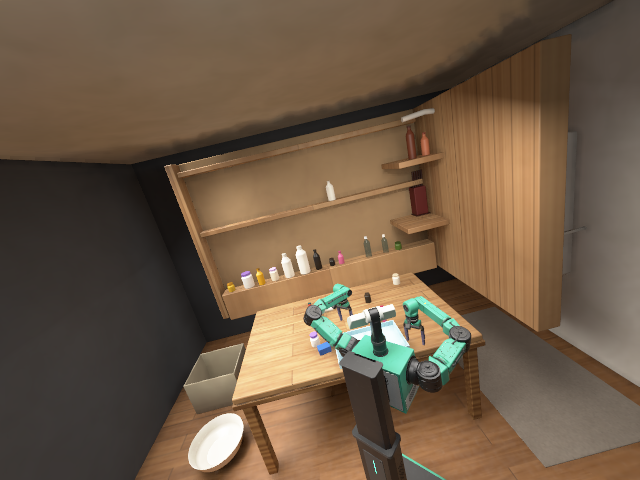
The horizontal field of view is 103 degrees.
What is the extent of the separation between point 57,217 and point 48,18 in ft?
6.186

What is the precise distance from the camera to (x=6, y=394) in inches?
55.79

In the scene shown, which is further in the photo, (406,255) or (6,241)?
(406,255)

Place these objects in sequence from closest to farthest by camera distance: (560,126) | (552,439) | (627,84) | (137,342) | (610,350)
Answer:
(560,126), (627,84), (552,439), (610,350), (137,342)

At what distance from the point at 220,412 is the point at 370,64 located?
318.8cm

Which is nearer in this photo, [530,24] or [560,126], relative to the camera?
[560,126]

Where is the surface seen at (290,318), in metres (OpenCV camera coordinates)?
(-0.278, 0.739, 2.397)

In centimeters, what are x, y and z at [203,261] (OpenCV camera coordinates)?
(-118.5, 21.9, 258.9)

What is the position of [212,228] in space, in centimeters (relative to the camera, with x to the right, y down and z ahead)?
(-111.8, -12.0, 264.9)

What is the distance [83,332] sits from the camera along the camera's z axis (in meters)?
1.934

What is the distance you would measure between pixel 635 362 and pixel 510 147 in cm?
185.9

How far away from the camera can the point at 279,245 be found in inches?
108.67

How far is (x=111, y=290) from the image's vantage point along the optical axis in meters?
2.280

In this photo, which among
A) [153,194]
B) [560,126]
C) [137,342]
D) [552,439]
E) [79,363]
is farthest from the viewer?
[153,194]

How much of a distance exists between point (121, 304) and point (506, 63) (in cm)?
339.6

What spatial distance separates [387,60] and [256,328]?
2.324 metres

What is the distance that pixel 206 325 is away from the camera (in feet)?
11.882

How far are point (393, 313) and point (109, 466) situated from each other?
2.431 m

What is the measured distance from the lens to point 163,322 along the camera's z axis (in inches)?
112.89

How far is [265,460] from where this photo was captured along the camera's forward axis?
1.818 m

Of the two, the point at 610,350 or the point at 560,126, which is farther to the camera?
the point at 610,350

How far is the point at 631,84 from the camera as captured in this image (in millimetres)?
1498

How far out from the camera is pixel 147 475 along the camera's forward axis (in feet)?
6.776
